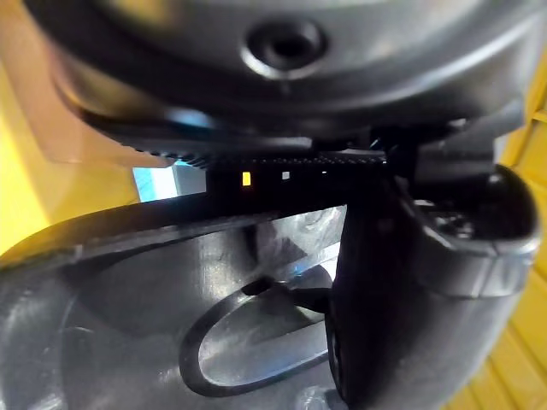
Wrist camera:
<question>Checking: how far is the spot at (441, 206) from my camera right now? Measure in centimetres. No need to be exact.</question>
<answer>6 centimetres.</answer>
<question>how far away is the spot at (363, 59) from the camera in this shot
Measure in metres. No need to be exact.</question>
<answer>0.04 metres.</answer>
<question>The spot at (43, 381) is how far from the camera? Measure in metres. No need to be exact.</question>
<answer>0.08 metres.</answer>
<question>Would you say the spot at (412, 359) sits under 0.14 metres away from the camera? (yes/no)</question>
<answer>Yes.</answer>
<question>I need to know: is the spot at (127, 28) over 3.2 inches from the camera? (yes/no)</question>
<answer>No.</answer>
